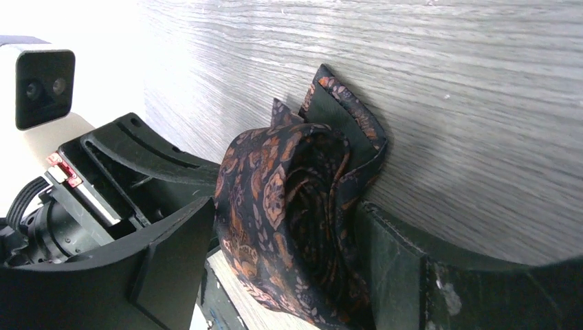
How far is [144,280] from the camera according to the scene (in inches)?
3.10

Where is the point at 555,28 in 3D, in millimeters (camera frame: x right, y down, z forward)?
(74, -39, 81)

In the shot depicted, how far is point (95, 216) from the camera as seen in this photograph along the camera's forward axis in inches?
6.44

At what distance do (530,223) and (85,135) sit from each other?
202 millimetres

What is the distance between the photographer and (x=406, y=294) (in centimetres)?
8.5

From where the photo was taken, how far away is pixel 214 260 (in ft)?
1.178

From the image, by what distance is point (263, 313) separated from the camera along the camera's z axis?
26.7 cm

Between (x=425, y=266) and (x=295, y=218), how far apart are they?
55 mm

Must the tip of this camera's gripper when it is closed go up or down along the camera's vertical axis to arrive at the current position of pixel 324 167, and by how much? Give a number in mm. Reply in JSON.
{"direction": "up", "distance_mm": 19}

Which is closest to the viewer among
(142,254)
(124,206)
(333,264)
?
(142,254)

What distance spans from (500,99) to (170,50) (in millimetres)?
363

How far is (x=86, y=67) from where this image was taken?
53.6 centimetres

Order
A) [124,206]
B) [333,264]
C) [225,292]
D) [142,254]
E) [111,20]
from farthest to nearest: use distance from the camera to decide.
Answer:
[111,20] → [225,292] → [124,206] → [333,264] → [142,254]

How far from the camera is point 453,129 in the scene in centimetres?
10.8

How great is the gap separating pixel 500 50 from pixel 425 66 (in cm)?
2.5

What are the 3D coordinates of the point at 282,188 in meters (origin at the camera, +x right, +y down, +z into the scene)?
(-0.002, 0.007, 0.114)

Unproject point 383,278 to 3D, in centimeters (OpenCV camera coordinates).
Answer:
(3.4, 3.9, 10.5)

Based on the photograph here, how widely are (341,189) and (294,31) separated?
9.8 centimetres

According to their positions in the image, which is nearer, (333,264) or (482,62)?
(482,62)

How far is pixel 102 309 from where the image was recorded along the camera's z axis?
0.203ft

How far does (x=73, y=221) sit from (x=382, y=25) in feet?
0.652

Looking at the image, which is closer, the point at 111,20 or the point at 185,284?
the point at 185,284

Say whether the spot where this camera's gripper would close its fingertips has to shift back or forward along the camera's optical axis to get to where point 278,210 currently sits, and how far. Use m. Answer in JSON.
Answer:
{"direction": "back", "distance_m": 0.035}

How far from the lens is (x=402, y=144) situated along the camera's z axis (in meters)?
0.126

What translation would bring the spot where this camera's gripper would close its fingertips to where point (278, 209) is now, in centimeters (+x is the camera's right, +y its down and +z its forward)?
(0.0, -0.3, -3.5)

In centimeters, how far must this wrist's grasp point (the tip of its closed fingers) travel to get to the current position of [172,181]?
6.8

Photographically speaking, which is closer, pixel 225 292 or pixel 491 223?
pixel 491 223
